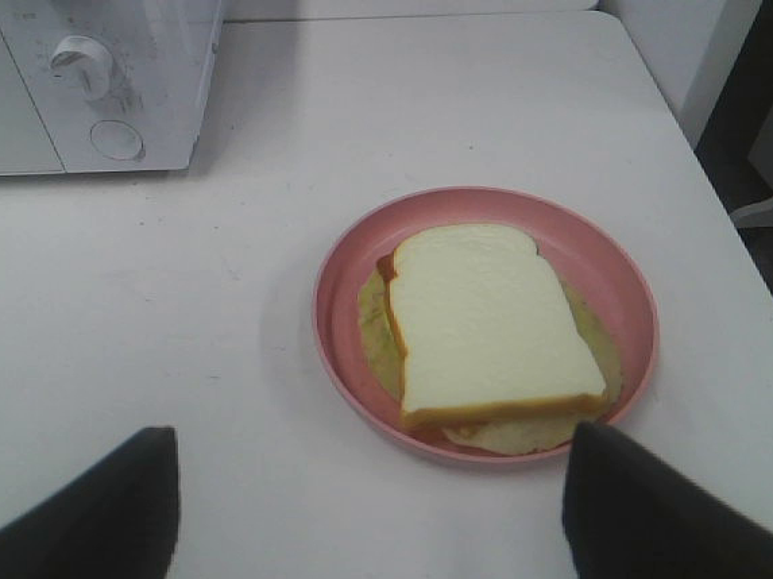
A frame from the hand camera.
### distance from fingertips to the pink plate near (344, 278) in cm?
about 32.9 centimetres

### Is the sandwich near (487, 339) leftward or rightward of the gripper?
right

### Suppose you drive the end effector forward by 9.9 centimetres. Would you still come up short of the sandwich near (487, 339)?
yep

